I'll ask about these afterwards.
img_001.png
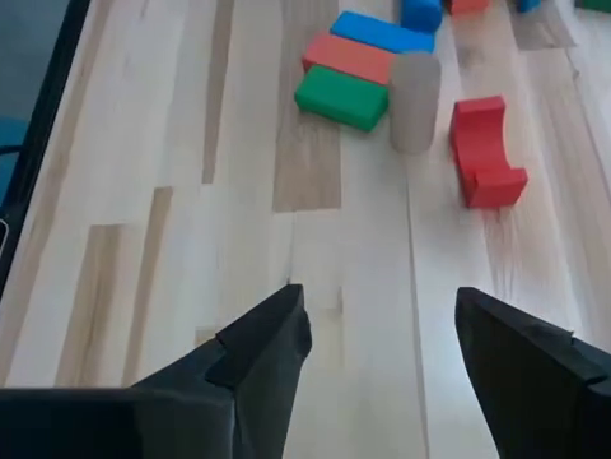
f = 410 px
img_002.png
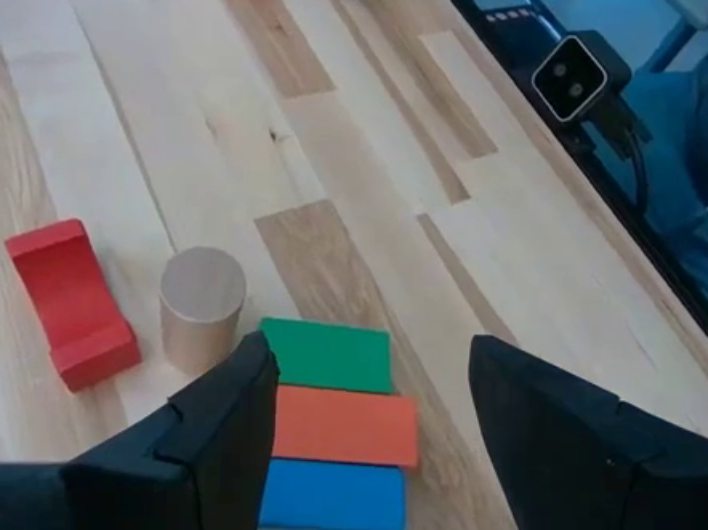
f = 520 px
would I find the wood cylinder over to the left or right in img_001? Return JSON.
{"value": "right"}
